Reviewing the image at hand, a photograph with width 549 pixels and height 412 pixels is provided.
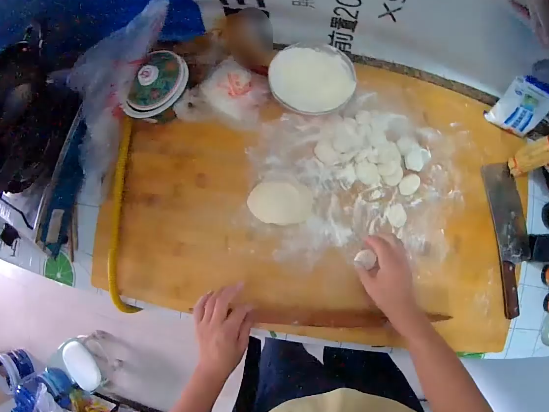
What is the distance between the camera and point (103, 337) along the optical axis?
1.183 m

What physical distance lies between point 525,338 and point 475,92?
0.564 m

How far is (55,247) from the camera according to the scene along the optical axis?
1.682ft

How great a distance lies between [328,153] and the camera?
50.6 cm

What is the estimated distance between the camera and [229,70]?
0.474 metres

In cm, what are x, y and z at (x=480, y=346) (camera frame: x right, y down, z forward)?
(42.1, 27.6, 46.4)

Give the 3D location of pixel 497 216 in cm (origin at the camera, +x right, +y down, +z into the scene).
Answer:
(43.3, 0.6, 47.7)

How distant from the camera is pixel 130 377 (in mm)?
1169

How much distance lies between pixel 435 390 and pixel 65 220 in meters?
0.722

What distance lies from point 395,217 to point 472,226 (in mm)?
169

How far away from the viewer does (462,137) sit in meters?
0.514

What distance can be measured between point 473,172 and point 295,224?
36.9cm

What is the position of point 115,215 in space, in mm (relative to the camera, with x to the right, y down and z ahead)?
(-313, 9, 535)

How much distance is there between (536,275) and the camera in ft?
1.590

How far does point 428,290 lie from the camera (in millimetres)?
488

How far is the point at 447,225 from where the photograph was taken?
0.487 m
